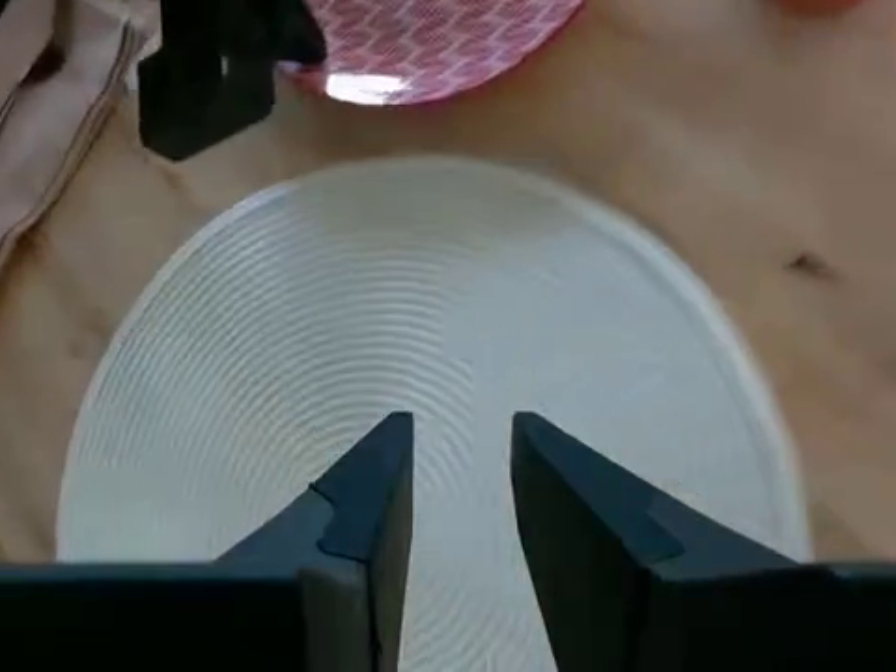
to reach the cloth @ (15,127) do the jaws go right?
No

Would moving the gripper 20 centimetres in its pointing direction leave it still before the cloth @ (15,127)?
Yes

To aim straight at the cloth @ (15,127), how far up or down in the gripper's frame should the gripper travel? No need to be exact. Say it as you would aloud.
Five centimetres up

